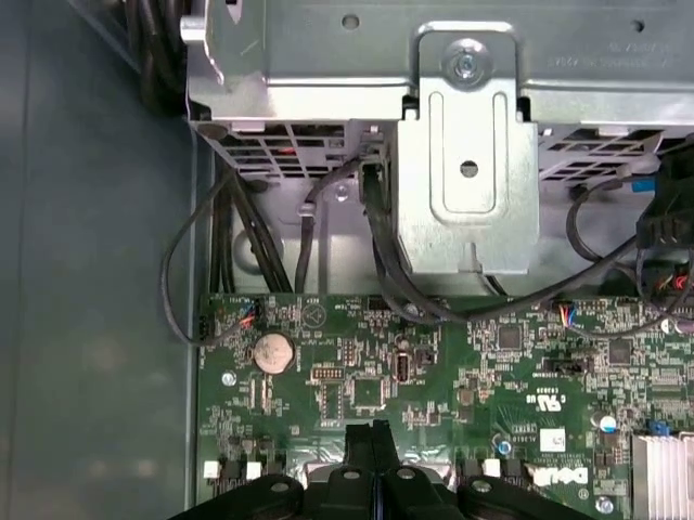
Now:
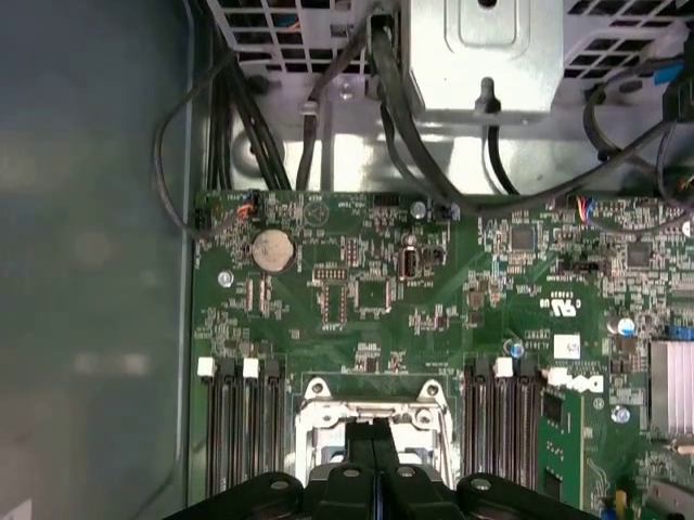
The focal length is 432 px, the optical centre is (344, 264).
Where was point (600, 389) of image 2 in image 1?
[584, 480]
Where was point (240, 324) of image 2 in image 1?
[243, 421]
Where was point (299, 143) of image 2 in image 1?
[297, 241]
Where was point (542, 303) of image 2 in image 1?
[529, 399]
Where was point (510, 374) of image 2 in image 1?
[497, 474]
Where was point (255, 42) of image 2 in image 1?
[254, 163]
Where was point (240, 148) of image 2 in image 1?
[241, 247]
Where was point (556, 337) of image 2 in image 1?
[542, 431]
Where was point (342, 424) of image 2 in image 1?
hidden
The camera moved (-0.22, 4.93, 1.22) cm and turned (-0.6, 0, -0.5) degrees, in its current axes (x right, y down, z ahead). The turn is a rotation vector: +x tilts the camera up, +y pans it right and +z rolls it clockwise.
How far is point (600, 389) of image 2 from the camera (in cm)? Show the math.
In image 1: (584, 480)
Lens distortion: small
Without the rotation = (584, 480) rotated by (0.6, 0, 0.5) degrees = (581, 476)
Disparity in y = 476 - 389 = 87 px
Pixels from centre = 476 - 264 = 212 px
Depth = (focal length * move down - pixels from centre * move ahead) / disparity = (432 * 4.93 - 212 * 1.22) / 87 = (2129.76 - 258.64) / 87 = 1871.12 / 87 = 21.5 cm
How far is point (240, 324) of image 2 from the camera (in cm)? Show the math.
In image 1: (243, 421)
Lens distortion: small
Without the rotation = (243, 421) rotated by (0.6, 0, 0.5) degrees = (242, 415)
Disparity in y = 415 - 324 = 91 px
Pixels from centre = 415 - 264 = 151 px
Depth = (focal length * move down - pixels from centre * move ahead) / disparity = (432 * 4.93 - 151 * 1.22) / 91 = (2129.76 - 184.22) / 91 = 1945.54 / 91 = 21.4 cm
